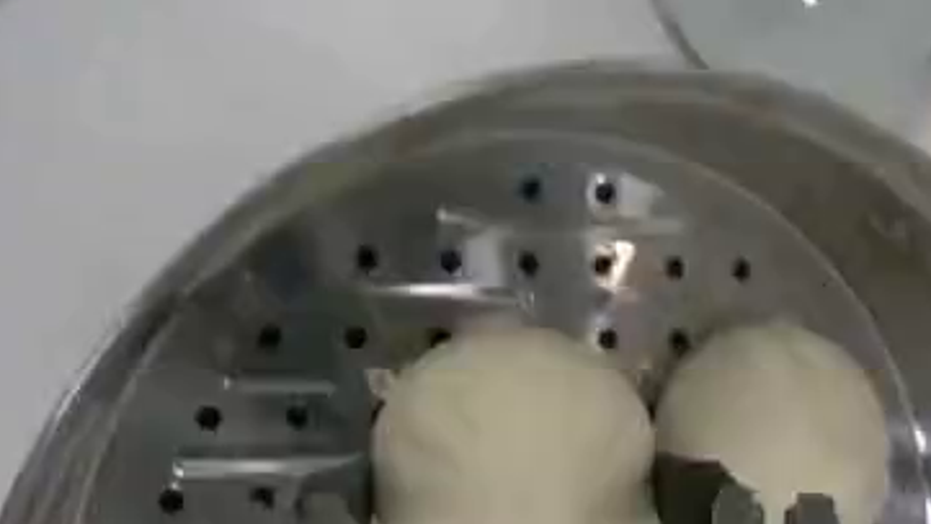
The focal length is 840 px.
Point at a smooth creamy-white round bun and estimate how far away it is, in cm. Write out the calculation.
Location: (767, 409)
Edge pixels: (691, 357), (885, 494)
Apparent size = √((885 − 691)² + (494 − 357)²) = 237 px
True size ≈ 6.5 cm
Depth = focal length × true size ÷ apparent size = 840 × 6.5 ÷ 237 = 23.0 cm
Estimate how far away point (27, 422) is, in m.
0.359
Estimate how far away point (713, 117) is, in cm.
21.6
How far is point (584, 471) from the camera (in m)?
0.186
